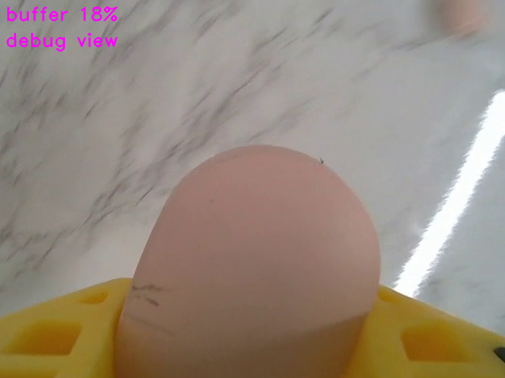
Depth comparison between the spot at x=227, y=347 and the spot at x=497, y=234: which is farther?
spot at x=497, y=234
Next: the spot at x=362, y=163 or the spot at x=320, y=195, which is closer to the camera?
spot at x=320, y=195
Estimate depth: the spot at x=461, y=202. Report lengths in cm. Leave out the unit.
19.8
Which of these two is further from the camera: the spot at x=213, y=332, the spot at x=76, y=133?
spot at x=76, y=133
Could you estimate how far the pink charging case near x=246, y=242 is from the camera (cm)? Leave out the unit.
6.5
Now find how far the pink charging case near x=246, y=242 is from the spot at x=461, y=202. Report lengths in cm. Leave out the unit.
16.7
